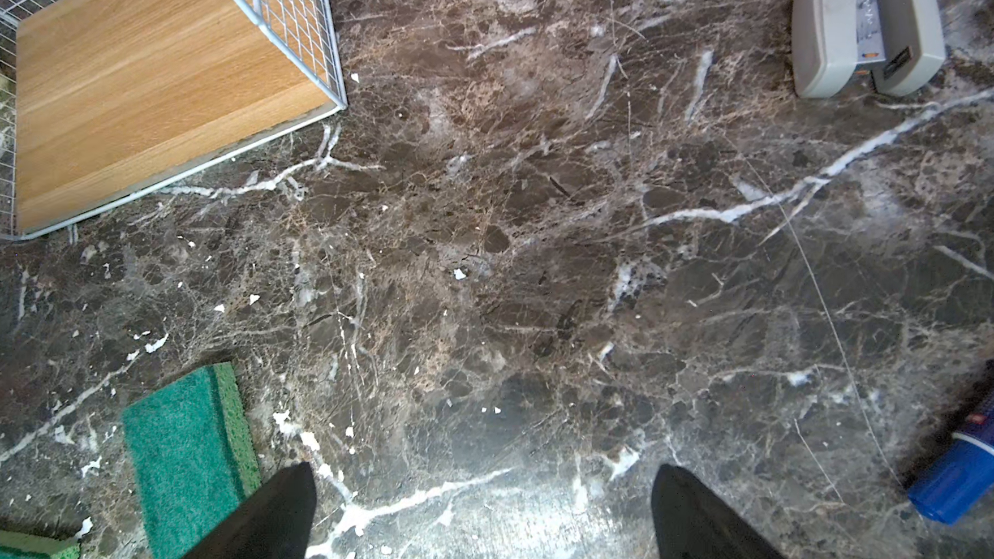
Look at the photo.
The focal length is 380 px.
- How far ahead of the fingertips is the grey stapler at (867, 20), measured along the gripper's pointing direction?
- 16.2 centimetres.
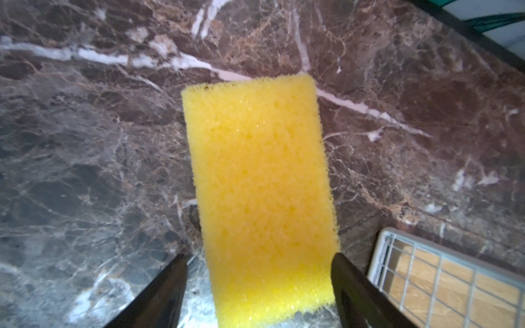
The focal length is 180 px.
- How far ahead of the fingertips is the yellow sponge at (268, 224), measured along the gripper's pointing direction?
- 0.6 centimetres.
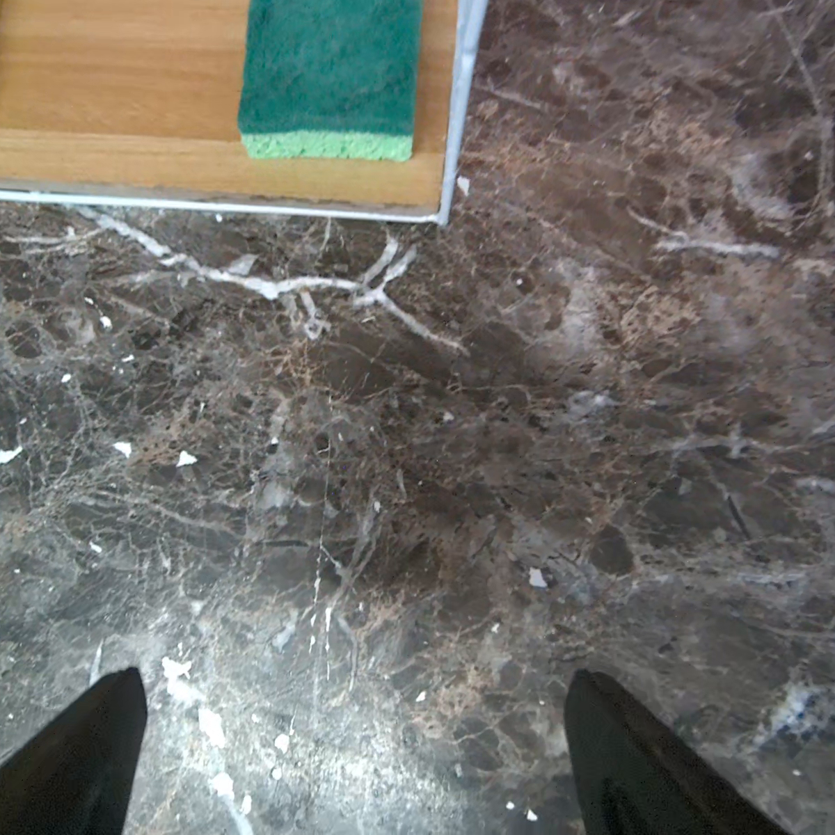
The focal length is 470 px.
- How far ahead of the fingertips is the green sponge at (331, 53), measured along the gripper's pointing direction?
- 16.2 centimetres.
